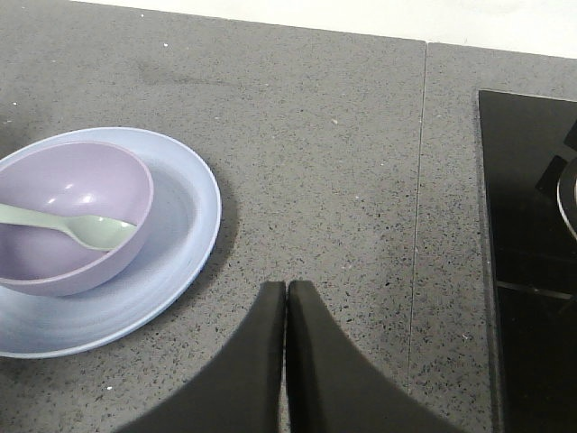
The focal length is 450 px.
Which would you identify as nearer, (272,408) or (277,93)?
(272,408)

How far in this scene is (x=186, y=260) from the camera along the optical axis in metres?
0.35

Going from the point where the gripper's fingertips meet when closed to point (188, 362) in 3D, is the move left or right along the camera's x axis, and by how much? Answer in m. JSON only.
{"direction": "left", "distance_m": 0.068}

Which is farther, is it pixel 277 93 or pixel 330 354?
pixel 277 93

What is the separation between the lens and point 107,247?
34.5 cm

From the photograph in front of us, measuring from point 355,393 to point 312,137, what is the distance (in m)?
0.41

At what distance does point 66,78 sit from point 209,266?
35.1cm

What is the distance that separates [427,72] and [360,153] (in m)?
0.18

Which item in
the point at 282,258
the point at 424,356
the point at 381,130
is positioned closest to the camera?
the point at 424,356

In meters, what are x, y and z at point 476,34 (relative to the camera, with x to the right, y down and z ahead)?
(0.243, -0.218, 0.582)

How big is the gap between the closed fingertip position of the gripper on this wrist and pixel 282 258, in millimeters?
244

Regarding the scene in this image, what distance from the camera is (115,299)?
0.33m

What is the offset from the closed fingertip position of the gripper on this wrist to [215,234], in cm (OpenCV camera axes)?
(-5.7, -0.6, 22.2)

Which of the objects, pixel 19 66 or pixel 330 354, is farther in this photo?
pixel 19 66

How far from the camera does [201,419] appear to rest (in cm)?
6.0

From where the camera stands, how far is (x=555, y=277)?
0.35 meters

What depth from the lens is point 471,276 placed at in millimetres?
355

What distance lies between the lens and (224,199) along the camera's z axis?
0.41 m

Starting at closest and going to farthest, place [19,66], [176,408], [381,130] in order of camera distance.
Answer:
[176,408], [381,130], [19,66]

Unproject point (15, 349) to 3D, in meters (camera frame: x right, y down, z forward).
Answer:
(-0.176, 0.094, 0.290)

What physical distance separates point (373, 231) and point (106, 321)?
0.22m

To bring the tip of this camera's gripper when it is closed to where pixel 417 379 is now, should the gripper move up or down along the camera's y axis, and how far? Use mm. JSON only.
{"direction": "down", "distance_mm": 88}

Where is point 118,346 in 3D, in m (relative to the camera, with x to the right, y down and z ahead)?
(-0.119, 0.101, 0.314)

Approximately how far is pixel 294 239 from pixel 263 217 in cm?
3.6

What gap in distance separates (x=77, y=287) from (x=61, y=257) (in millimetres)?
67

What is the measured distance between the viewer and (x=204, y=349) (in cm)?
31.2

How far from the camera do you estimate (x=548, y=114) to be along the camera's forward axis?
1.602 ft
